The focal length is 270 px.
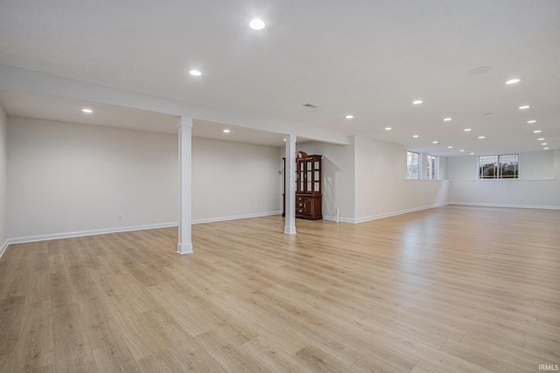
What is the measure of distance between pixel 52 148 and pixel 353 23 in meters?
6.38

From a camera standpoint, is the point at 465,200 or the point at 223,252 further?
the point at 465,200

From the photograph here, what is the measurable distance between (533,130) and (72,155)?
11477 millimetres

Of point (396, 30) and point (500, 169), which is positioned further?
point (500, 169)

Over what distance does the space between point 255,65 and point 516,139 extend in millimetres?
9829

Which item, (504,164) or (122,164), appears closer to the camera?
(122,164)

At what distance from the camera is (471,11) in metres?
2.16

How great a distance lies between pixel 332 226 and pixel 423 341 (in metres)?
5.35

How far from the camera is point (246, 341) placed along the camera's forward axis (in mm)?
2086

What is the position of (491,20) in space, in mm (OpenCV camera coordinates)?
(1777, -1398, 2266)

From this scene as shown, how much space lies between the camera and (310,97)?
14.5 ft

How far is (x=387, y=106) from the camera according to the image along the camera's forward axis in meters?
4.89

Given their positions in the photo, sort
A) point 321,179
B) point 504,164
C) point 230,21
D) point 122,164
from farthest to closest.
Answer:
point 504,164, point 321,179, point 122,164, point 230,21

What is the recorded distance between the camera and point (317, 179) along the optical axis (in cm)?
898

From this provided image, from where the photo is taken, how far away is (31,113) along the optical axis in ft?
16.6

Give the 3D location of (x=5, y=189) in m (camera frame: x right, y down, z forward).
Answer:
(-5.08, 0.05, 4.98)

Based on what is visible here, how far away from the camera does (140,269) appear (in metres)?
3.77

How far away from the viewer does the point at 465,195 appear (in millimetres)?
14398

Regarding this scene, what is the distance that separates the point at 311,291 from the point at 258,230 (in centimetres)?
393

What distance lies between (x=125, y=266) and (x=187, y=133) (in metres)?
2.34

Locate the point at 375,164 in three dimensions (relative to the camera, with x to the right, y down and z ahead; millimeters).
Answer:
(3160, -721, 8883)

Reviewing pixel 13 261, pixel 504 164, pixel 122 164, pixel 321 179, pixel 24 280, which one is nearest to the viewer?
pixel 24 280

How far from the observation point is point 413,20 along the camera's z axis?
228 cm
